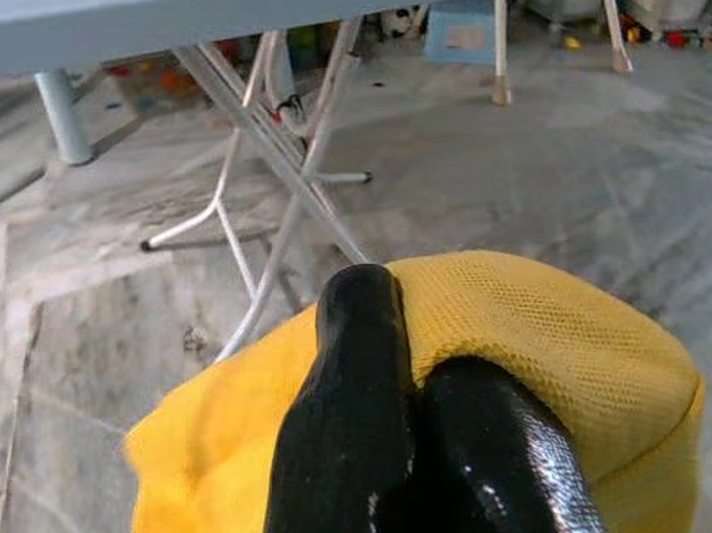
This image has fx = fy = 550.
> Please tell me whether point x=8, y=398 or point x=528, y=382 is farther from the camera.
Point x=8, y=398
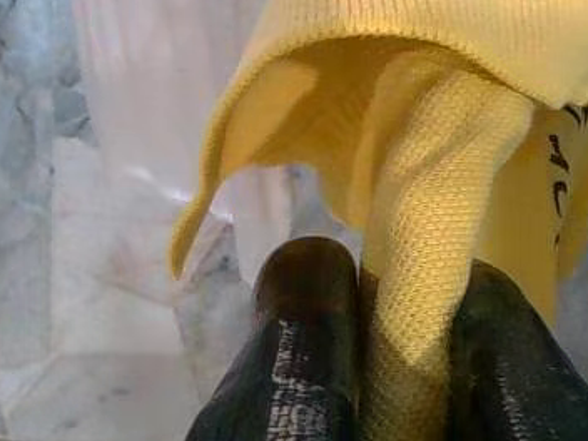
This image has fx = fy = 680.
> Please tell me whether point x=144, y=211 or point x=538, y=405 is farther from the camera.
Point x=144, y=211
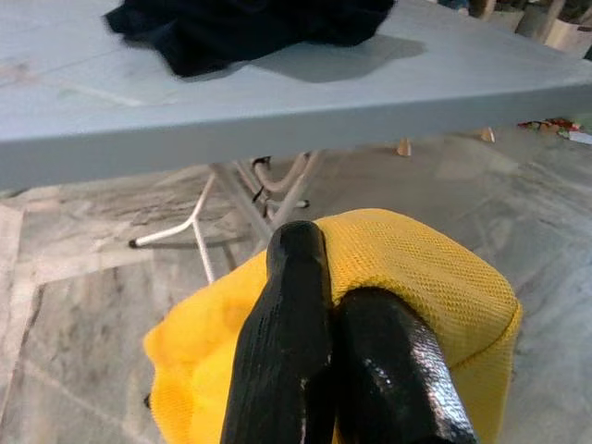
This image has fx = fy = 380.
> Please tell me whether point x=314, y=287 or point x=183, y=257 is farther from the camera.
Point x=183, y=257
